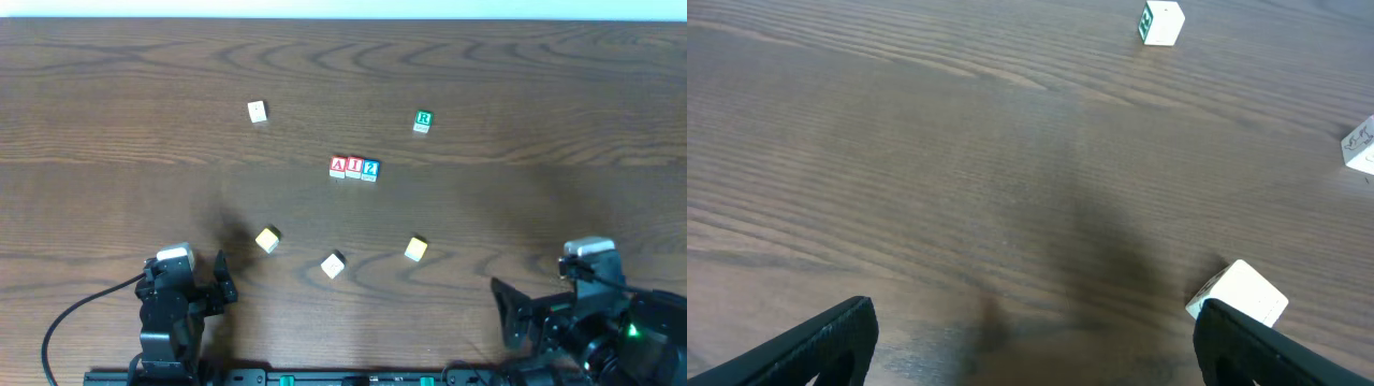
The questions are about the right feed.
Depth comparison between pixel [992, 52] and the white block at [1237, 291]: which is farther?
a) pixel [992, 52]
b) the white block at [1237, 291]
a)
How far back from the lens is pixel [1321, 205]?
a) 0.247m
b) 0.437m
a)
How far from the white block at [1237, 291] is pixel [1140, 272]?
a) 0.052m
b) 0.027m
a)
